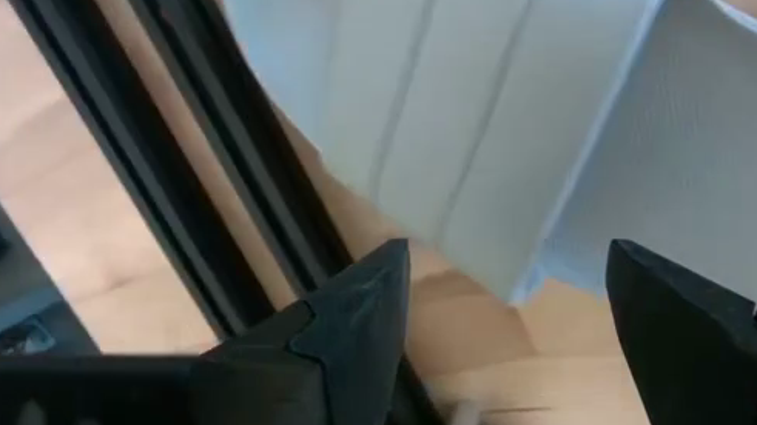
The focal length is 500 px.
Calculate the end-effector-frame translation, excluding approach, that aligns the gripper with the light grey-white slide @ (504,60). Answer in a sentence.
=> Relative to where the gripper currently aims, the light grey-white slide @ (504,60) lies 0.003 m right and 0.041 m up.
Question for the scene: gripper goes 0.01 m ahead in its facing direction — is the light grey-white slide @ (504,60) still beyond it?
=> yes
